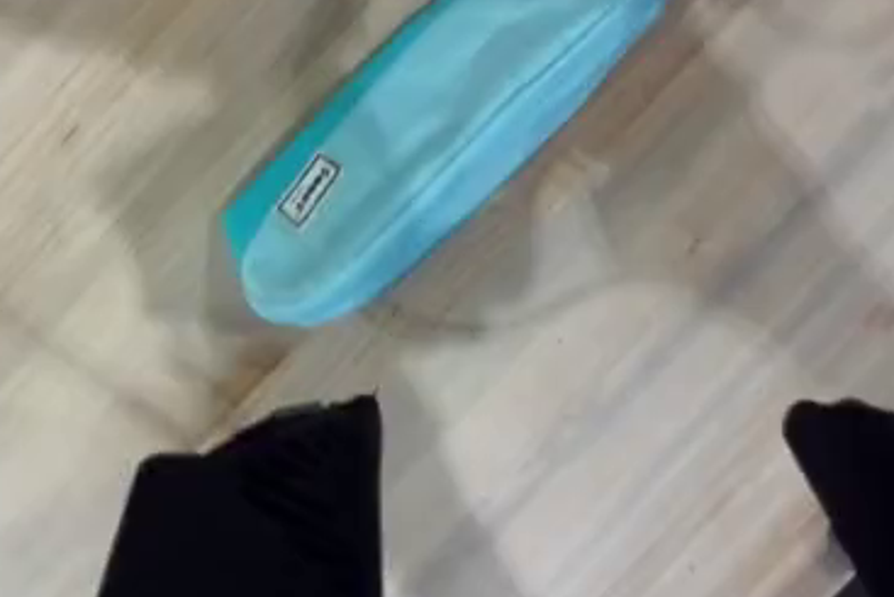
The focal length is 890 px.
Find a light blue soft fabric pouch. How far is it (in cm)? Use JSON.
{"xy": [444, 113], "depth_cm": 36.4}
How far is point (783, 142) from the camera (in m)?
0.481
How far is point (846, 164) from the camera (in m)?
0.492
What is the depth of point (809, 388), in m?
0.519
